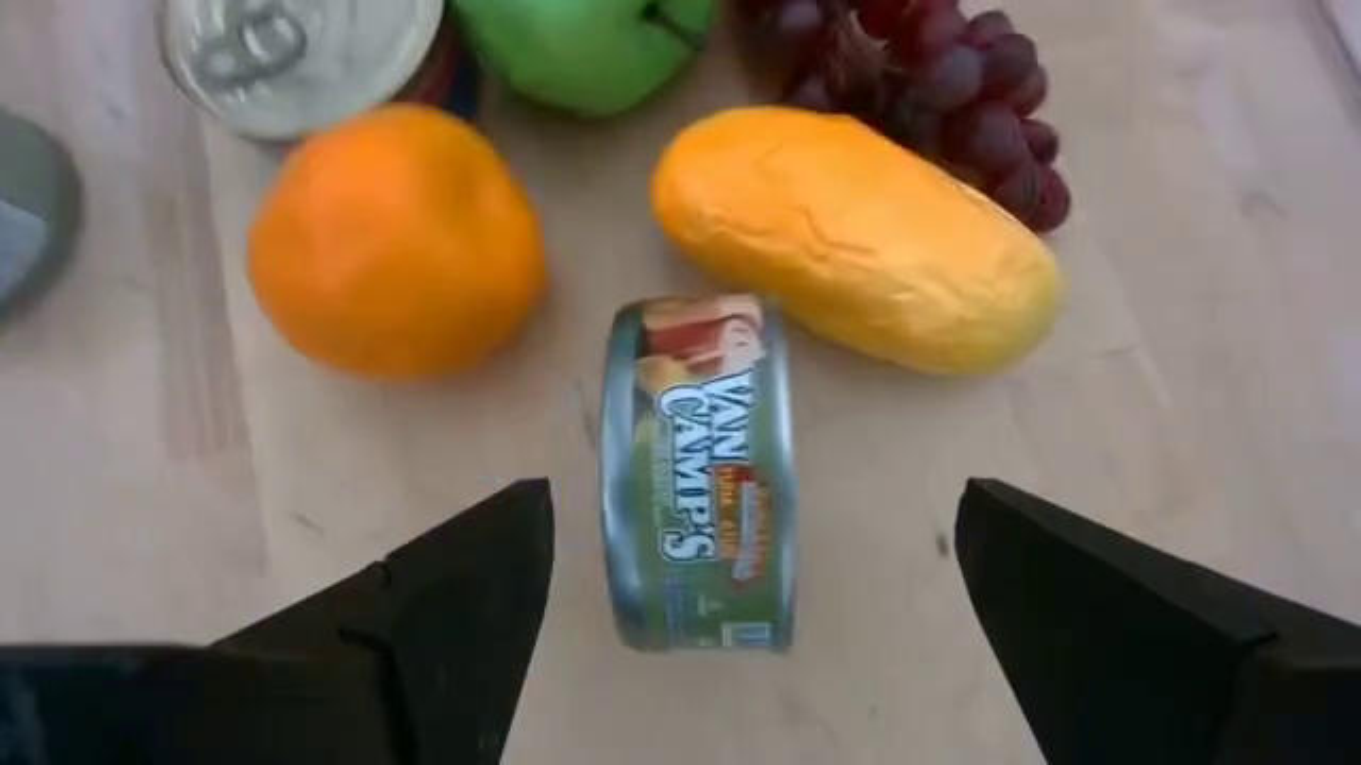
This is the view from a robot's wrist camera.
Width-wise, the tuna can comes in at 0.04m.
Judging from the image, the tuna can is about 0.07m long.
The range from the camera to the yellow fruit is 0.17m.
Between the orange and the tuna can, the greater distance from the camera belongs to the orange.
